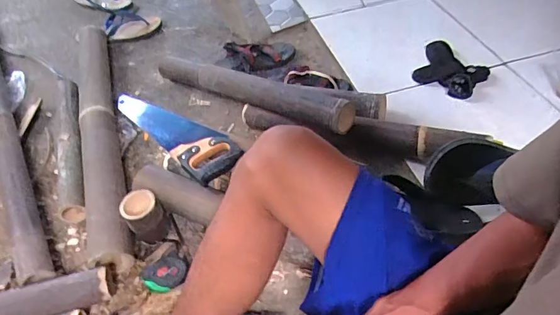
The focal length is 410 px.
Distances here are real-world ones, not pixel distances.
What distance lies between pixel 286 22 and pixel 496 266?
1.056 metres

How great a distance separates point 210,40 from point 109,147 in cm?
53.4

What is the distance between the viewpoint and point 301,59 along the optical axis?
1165 mm

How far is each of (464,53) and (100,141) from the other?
951 mm

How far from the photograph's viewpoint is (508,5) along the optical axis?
136.7 centimetres

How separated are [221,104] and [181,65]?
165mm

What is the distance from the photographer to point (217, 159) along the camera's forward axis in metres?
0.823

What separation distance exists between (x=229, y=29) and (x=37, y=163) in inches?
27.94

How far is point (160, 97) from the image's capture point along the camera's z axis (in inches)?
45.35

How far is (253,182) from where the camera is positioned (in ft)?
1.706

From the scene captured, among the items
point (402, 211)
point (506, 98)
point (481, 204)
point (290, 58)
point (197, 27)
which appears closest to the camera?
point (402, 211)

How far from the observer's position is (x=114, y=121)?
3.423 feet

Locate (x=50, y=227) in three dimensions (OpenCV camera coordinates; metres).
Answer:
(-0.500, 0.153, 0.884)

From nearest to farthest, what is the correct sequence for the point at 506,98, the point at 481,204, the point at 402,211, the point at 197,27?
1. the point at 402,211
2. the point at 481,204
3. the point at 506,98
4. the point at 197,27

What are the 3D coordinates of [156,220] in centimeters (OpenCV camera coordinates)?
(-24.3, 12.4, 80.0)

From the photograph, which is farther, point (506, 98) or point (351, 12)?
point (351, 12)

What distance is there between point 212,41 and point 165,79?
9.24 inches

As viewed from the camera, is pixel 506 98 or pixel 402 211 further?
pixel 506 98

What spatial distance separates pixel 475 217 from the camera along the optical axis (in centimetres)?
73.6

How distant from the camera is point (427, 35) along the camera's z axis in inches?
51.73

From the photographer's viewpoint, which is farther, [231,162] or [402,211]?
[231,162]

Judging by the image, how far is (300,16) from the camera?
50.48 inches

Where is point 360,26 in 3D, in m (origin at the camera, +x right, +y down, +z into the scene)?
(0.246, -0.402, 1.246)
